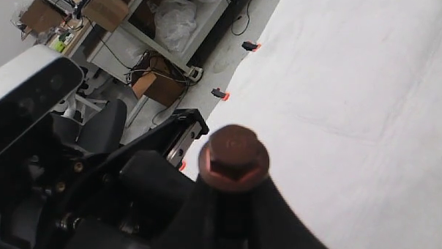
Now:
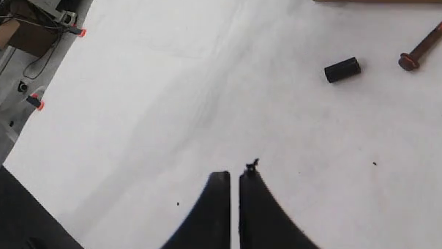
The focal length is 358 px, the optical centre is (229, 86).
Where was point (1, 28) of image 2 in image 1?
[141, 79]
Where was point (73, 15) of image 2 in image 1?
[200, 70]
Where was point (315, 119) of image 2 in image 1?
out of view
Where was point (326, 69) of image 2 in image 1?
out of view
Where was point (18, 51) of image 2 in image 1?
[150, 100]
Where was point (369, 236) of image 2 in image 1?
out of view
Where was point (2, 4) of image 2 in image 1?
[143, 59]
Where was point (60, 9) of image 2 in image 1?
[190, 64]
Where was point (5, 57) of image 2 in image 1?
[139, 105]
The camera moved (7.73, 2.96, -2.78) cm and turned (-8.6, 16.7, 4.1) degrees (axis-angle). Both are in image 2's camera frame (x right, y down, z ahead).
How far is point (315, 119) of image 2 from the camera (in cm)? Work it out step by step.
Same point in image 1: out of view, so can't triangulate
Depth ≈ 39.6 cm
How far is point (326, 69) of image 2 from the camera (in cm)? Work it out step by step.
Same point in image 1: out of view, so can't triangulate
Depth ≈ 39.2 cm
